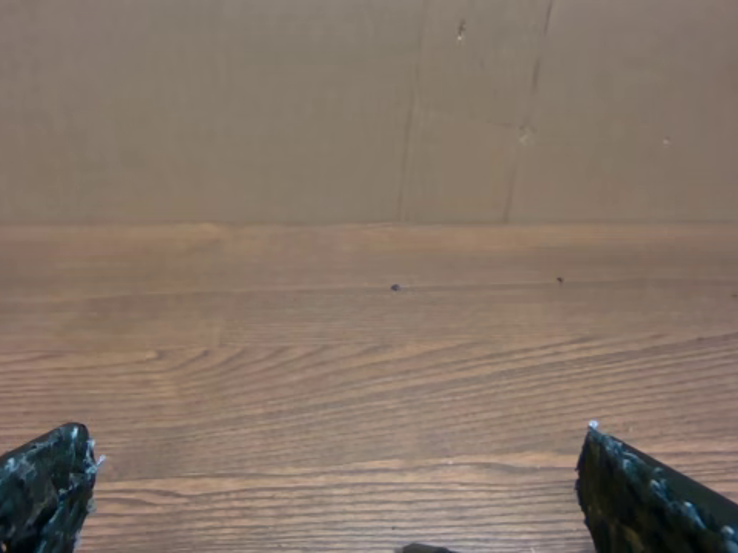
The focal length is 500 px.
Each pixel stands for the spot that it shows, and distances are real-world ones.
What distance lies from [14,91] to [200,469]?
461 millimetres

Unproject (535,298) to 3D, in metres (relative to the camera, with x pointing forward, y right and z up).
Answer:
(0.502, 0.164, -0.022)

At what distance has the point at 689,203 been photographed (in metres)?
0.715

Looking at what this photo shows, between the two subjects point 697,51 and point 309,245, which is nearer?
point 309,245

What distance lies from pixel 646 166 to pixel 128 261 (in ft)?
2.140

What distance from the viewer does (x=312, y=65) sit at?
1.786ft

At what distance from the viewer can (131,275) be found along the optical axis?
1.590ft

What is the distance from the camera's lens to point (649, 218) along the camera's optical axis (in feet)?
2.342

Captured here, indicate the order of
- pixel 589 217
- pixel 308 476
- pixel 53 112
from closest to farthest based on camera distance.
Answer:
pixel 308 476, pixel 53 112, pixel 589 217

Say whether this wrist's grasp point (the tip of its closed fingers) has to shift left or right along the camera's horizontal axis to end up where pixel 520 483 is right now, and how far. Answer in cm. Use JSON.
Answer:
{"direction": "right", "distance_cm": 9.7}

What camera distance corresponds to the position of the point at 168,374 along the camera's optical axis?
363 millimetres

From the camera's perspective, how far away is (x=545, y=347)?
0.429 meters

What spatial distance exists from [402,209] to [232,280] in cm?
24.9

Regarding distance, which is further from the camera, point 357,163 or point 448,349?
point 357,163

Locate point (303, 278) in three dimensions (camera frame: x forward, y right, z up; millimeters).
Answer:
(503, -66, -2)

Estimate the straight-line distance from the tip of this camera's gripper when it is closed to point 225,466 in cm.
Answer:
23.2

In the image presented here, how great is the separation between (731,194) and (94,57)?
827mm

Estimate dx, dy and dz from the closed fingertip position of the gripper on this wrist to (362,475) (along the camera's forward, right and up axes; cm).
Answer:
(20.5, 0.1, -8.6)

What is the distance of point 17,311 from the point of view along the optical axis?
0.419 metres

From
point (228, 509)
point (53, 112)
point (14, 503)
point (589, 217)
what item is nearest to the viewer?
point (14, 503)

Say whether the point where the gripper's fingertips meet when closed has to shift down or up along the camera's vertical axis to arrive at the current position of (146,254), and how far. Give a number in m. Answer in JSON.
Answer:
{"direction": "up", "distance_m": 0.058}

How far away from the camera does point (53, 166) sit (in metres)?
0.542

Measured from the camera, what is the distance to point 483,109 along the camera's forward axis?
1.974ft

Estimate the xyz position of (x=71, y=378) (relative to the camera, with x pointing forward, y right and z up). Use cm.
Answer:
(35.0, -21.6, -7.4)

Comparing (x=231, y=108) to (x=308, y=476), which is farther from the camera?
(x=231, y=108)

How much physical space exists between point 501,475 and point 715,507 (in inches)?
10.26

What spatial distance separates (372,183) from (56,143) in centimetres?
36.2
